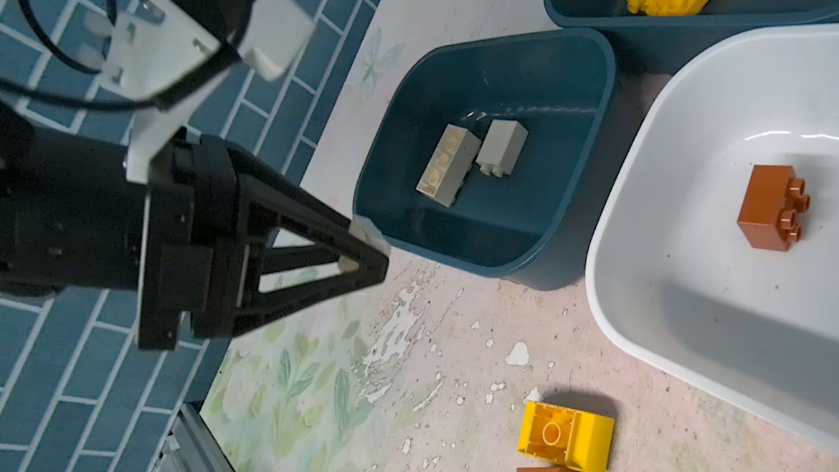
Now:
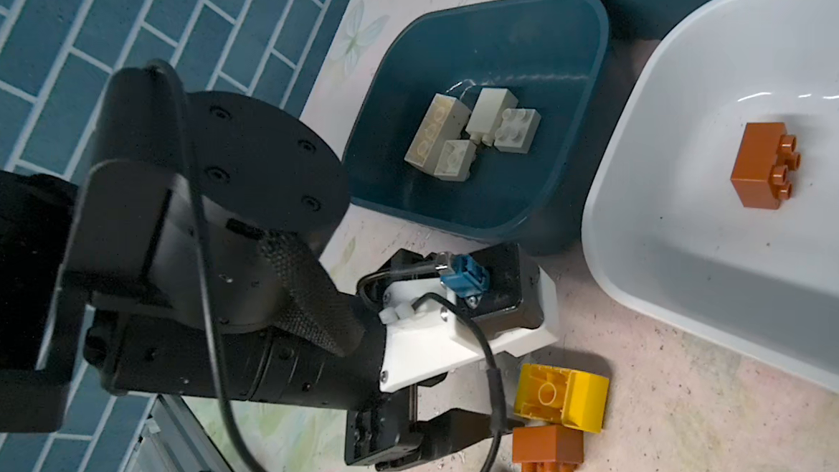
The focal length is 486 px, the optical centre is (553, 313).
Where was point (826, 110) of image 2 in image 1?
[837, 150]
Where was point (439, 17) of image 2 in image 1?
[451, 51]
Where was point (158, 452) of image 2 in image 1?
[177, 470]
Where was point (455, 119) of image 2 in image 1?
[466, 150]
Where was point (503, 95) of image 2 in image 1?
[513, 127]
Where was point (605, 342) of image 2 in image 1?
[611, 381]
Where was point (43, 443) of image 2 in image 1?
[69, 459]
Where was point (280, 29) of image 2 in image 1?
[301, 57]
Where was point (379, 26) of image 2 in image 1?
[396, 54]
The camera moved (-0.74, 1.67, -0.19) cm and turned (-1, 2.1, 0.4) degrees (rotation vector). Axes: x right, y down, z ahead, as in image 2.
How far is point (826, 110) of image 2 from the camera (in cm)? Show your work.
Match in image 1: (837, 150)
Lens distortion: small, but non-square pixels can throw off triangulation
Estimated depth ~ 26.7 cm
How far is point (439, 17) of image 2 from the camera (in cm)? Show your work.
Match in image 1: (451, 51)
Lens distortion: small, but non-square pixels can throw off triangulation
Estimated depth ~ 39.9 cm
